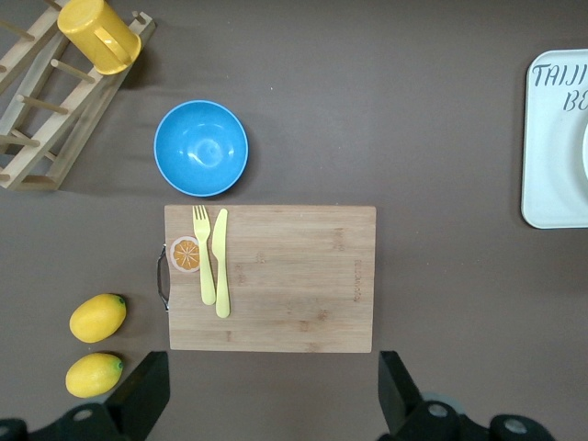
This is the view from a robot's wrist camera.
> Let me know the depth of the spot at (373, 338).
I'd estimate 58.3 cm.
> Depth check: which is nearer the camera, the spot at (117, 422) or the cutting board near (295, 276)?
The spot at (117, 422).
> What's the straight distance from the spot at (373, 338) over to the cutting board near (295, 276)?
16.8 cm
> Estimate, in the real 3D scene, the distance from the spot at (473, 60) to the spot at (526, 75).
That's roughly 8.4 cm.
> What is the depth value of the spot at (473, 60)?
The camera is 53.2 cm from the spot at (473, 60).
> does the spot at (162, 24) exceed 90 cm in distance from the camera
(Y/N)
N.
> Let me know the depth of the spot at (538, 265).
Somewhere near 56.4 cm.
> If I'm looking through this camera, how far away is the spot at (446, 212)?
It's 55.8 cm away.
